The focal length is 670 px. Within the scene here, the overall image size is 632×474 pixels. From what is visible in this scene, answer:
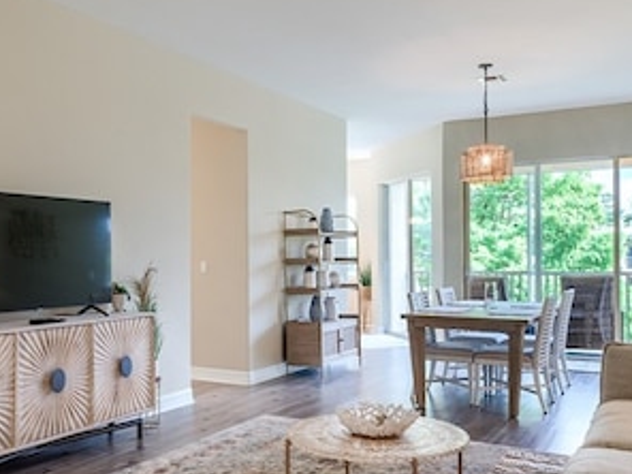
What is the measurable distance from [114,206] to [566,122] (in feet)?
18.0

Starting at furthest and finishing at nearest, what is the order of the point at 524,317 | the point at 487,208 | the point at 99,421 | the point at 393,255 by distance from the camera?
1. the point at 393,255
2. the point at 487,208
3. the point at 524,317
4. the point at 99,421

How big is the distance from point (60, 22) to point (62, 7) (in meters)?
0.10

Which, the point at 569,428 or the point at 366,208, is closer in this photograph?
the point at 569,428

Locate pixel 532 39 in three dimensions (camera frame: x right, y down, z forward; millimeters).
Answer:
(1652, -1511, 5307)

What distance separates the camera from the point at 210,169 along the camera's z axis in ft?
21.6

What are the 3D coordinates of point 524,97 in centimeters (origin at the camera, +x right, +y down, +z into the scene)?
(219, -148, 732)

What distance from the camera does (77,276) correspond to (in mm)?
4312

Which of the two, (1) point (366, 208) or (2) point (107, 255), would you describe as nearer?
(2) point (107, 255)

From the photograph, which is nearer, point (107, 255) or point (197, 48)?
point (107, 255)

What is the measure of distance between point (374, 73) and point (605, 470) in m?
4.46

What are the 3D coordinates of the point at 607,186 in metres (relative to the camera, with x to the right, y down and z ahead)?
(3.31, -0.56, 7.88)

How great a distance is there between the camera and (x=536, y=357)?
5.25 meters

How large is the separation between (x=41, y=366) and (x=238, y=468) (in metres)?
1.27

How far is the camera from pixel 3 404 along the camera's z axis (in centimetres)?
351

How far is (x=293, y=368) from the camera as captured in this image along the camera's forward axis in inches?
276

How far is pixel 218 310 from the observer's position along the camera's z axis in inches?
256

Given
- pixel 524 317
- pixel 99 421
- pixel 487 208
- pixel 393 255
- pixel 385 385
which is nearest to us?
pixel 99 421

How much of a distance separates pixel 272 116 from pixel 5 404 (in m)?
4.06

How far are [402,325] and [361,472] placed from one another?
274 inches

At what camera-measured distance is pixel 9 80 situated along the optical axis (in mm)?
4099

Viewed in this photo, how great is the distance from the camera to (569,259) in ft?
26.3

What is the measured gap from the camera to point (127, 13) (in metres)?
4.61
